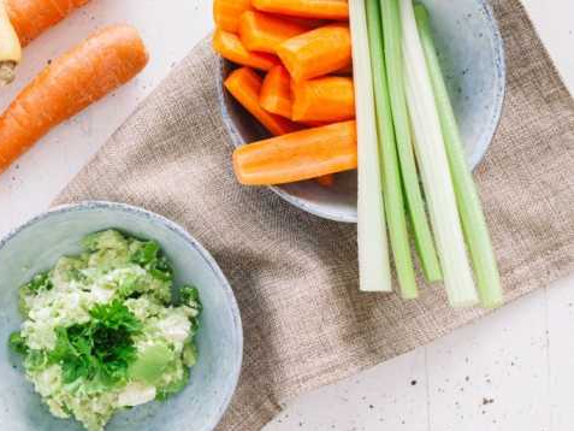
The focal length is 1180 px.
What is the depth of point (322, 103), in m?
0.612
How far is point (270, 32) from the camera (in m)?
0.611
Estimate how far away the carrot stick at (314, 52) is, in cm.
60.6
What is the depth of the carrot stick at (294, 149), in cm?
61.4
